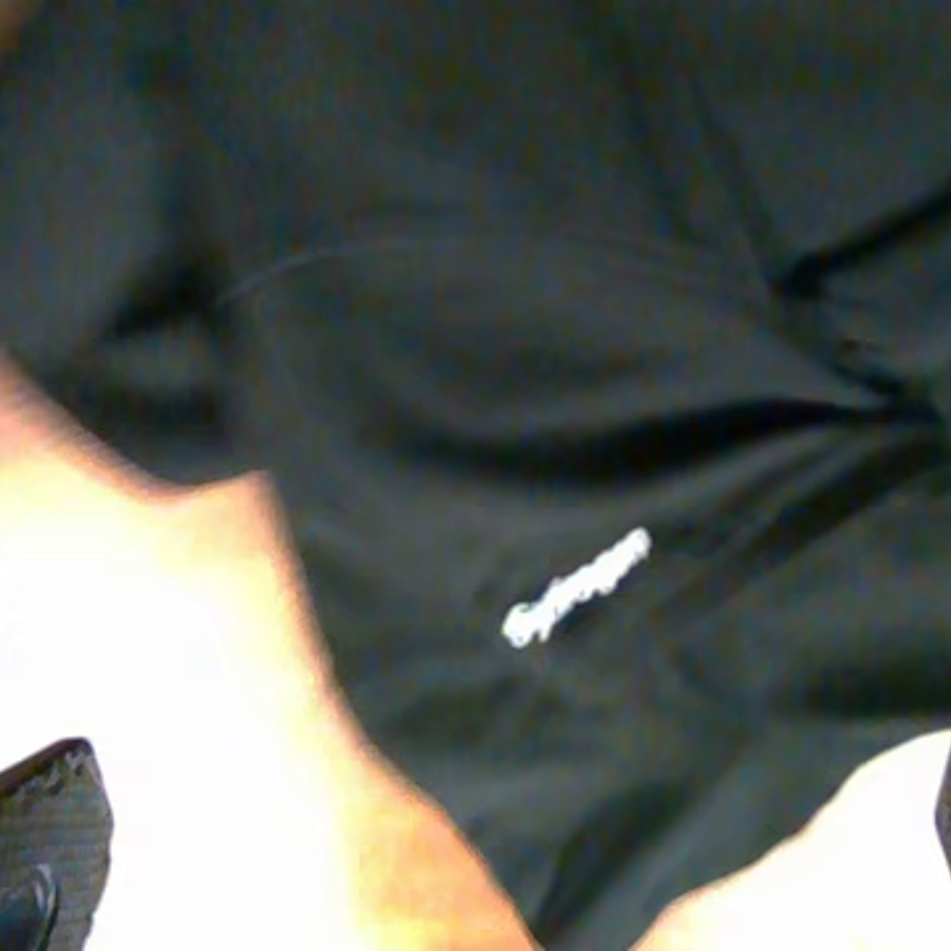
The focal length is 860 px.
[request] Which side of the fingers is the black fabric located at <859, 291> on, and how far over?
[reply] 93 mm right.
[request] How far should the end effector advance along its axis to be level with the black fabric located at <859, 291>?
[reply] 170 mm.
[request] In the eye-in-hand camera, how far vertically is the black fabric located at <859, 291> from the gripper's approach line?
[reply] 13 mm up.
